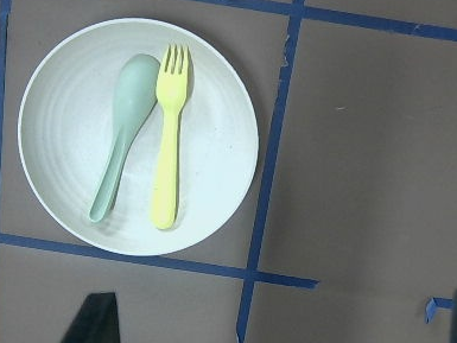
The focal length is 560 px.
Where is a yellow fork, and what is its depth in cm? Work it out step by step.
Location: (175, 65)
Edge pixels: (164, 228), (173, 46)
Apparent size = √((173 − 164)² + (228 − 46)²) = 182 px
True size ≈ 15.6 cm
Distance from the camera = focal length × true size ÷ apparent size = 560 × 15.6 ÷ 182 = 48.0 cm
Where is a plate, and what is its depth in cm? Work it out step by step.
Location: (65, 107)
Edge pixels: (18, 136), (256, 136)
Apparent size = 256 − 18 = 238 px
True size ≈ 19.9 cm
Distance from the camera = focal length × true size ÷ apparent size = 560 × 19.9 ÷ 238 = 46.8 cm
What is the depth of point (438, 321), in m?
0.518
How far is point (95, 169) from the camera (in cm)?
48.9
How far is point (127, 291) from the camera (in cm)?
51.8
